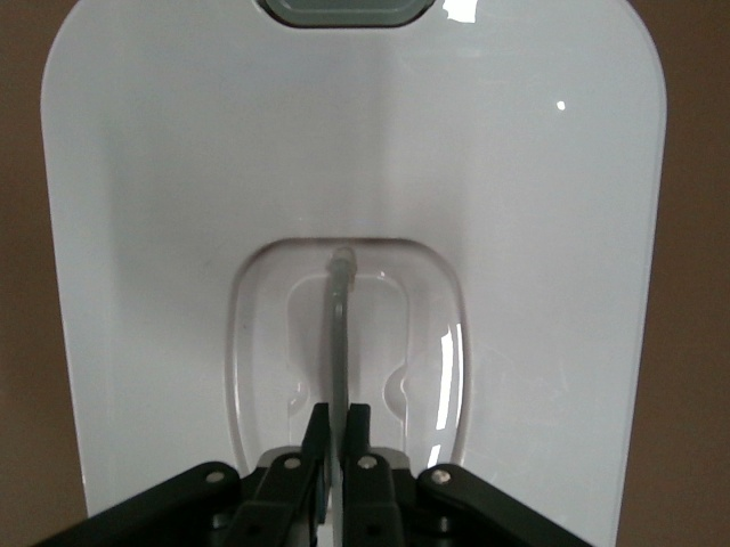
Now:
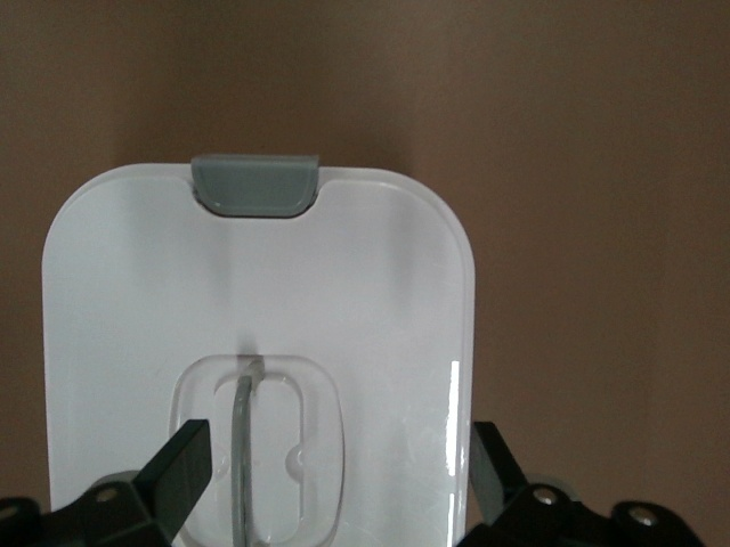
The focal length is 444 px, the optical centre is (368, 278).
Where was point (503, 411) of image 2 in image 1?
hidden
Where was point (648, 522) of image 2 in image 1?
on the gripper
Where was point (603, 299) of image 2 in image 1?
out of view
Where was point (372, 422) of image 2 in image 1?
[509, 335]
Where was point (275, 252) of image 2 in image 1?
[375, 81]
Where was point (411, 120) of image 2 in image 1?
out of view
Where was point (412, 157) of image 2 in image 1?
hidden
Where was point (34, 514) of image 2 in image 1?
on the gripper
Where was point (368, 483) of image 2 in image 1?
[500, 420]
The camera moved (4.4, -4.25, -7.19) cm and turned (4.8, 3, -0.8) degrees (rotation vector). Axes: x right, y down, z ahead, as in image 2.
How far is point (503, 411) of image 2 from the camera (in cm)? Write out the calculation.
In image 1: hidden, so can't triangulate
Estimated depth ≈ 40.6 cm
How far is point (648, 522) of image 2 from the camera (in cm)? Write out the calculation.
In image 1: it moves with the camera, so can't triangulate
Estimated depth ≈ 9.2 cm
